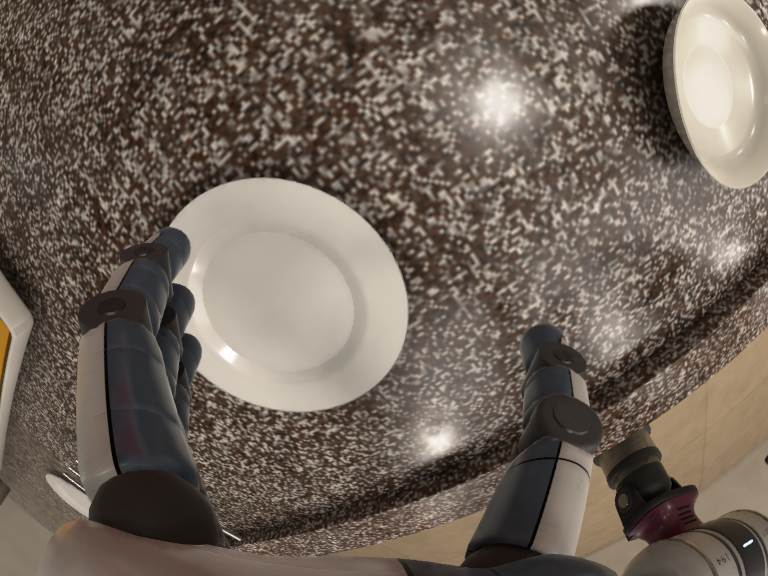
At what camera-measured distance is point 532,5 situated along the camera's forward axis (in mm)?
216

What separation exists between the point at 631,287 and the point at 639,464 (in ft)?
1.694

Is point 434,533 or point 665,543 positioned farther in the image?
point 434,533

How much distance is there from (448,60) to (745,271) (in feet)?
1.568

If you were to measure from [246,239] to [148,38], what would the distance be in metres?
0.222

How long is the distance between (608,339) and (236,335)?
0.418m

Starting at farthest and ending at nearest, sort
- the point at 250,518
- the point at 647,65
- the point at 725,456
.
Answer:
the point at 725,456
the point at 250,518
the point at 647,65

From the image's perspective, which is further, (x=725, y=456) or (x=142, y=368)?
(x=725, y=456)

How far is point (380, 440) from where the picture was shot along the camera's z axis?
1.430 feet

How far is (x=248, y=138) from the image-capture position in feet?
0.898

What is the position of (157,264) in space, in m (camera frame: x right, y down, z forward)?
(-0.065, -0.007, 0.090)

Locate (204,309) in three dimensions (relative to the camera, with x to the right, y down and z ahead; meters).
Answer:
(-0.187, 0.022, 0.343)

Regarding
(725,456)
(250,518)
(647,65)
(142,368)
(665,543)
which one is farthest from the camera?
(725,456)

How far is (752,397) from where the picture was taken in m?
1.775

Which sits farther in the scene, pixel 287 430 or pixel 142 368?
pixel 287 430

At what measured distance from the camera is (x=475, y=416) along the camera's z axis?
0.415 metres

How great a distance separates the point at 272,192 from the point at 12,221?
0.415 metres

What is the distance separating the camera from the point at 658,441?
1883 mm

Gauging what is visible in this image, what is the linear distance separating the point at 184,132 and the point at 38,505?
181.8 centimetres

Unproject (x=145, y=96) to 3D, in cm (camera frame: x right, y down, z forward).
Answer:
(-22.0, -17.7, 25.0)

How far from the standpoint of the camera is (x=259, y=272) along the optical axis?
325mm

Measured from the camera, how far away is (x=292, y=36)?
0.770 feet

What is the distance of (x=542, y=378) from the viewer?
4.19 inches
